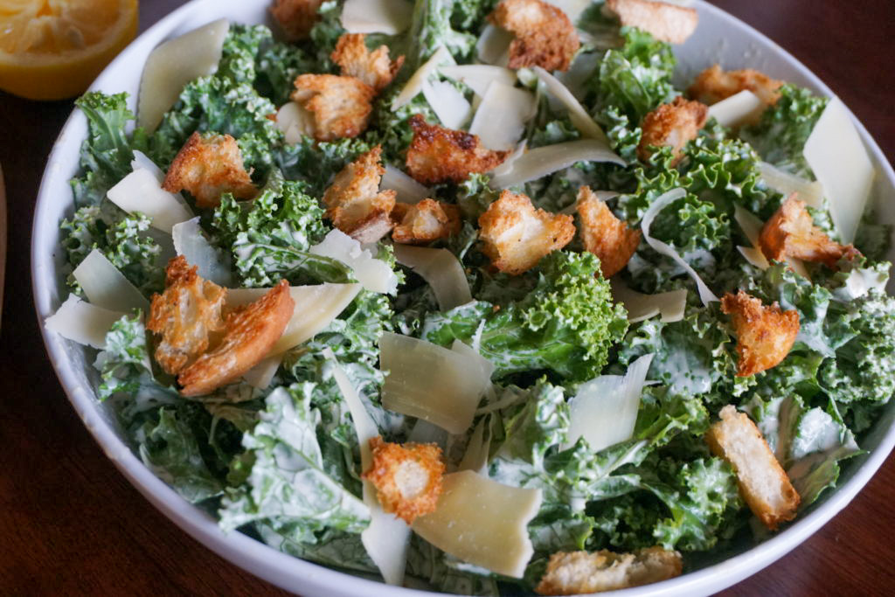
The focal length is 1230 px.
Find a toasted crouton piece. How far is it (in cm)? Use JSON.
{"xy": [184, 315], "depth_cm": 37.4}
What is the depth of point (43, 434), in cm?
42.5
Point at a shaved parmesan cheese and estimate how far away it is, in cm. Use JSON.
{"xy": [380, 522], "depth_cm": 36.8}
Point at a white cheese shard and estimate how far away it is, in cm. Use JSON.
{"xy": [840, 167], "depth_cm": 47.3}
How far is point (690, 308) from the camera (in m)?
0.423
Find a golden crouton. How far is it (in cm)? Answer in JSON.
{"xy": [753, 468], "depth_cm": 38.9}
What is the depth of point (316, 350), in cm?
38.5
